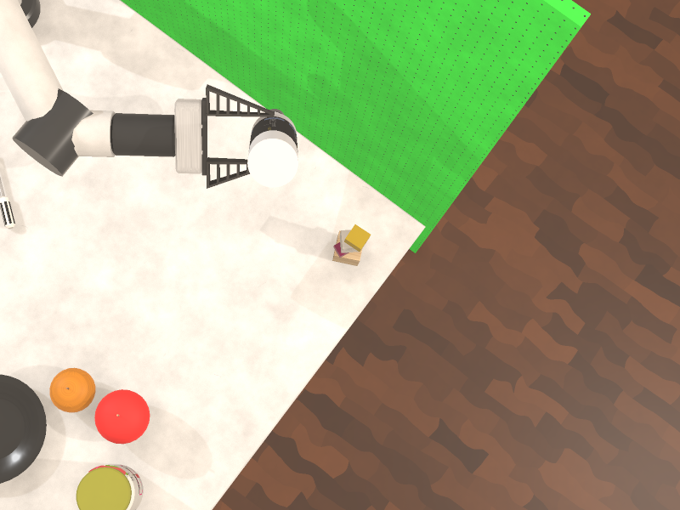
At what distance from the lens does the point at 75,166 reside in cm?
139.0

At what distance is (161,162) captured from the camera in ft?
4.602

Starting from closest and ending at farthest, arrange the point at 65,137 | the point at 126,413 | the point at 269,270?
the point at 65,137, the point at 126,413, the point at 269,270

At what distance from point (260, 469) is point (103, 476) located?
792 mm

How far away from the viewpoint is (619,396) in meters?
2.045

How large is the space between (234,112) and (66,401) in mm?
467

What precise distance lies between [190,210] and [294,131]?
0.298 metres

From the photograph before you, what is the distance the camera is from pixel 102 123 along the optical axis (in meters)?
1.136

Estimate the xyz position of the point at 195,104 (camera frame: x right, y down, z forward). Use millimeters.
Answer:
(-183, -190, 1143)

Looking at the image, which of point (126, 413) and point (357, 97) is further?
point (357, 97)

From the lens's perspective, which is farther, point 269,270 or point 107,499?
point 269,270

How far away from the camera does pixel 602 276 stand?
210.4 centimetres

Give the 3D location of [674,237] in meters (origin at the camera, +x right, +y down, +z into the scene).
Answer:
(0.790, -0.041, 2.140)

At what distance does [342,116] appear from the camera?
1.665 meters

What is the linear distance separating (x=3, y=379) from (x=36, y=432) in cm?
9.0

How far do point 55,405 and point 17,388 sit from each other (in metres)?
0.069

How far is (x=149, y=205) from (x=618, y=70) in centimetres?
133.8

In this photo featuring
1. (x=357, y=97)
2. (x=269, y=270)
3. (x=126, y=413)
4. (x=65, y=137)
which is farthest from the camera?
(x=357, y=97)

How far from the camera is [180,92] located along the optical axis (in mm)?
1431

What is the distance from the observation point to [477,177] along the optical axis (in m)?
2.133

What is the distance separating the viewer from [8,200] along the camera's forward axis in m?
1.360

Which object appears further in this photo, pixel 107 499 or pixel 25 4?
pixel 25 4

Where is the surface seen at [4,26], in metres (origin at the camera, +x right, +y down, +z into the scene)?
(-0.409, -0.279, 1.107)
